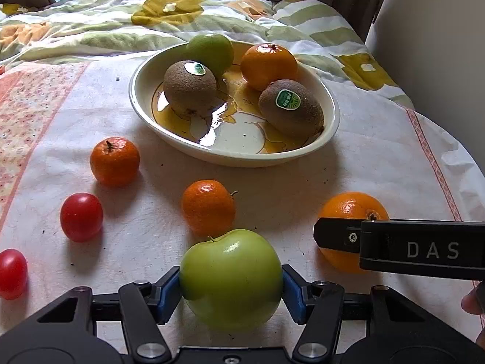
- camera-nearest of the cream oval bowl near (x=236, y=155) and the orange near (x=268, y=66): The cream oval bowl.
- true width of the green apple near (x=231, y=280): 4.8 centimeters.
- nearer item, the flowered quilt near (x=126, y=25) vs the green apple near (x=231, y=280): The green apple.
